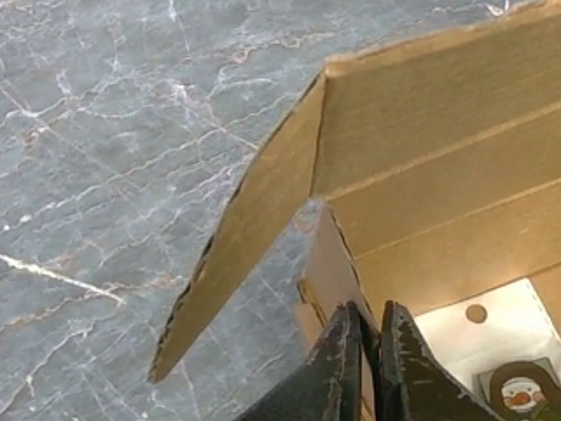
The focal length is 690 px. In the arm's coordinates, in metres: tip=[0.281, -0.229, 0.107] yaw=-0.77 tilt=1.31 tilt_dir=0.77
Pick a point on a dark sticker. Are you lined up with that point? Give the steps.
Dark sticker: at (526, 393)
Where the gripper would land, going straight down: (372, 327)
Offset right in the picture ≈ 0.059 m
Offset up in the picture ≈ 0.004 m
Picture right, in the arm's axes = (cos(yaw), sin(yaw)) = (cos(-0.77), sin(-0.77)) = (0.718, -0.696)
Picture up, in the arm's axes = (-sin(yaw), cos(yaw)) = (0.696, 0.718)
Move = offset right × picture right + offset up × picture up = 0.059 × (0.718, -0.696) + 0.004 × (0.696, 0.718) = (0.045, -0.038) m
New position = tip + move = (0.281, -0.229) + (0.045, -0.038) = (0.326, -0.267) m
Distance to move = √(0.045² + (-0.038)²) = 0.059 m
Lined up (within 0.02 m)? 0.059 ≥ 0.02, so no
